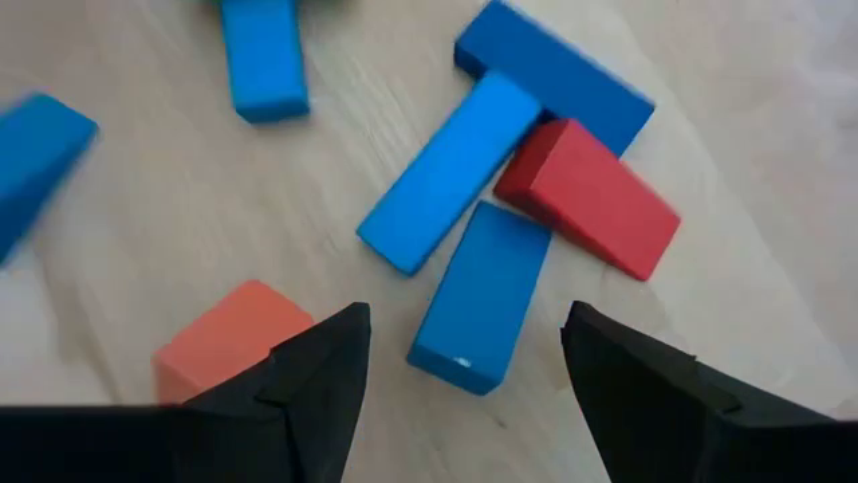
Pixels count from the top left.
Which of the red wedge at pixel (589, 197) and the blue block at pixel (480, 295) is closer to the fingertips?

blue block

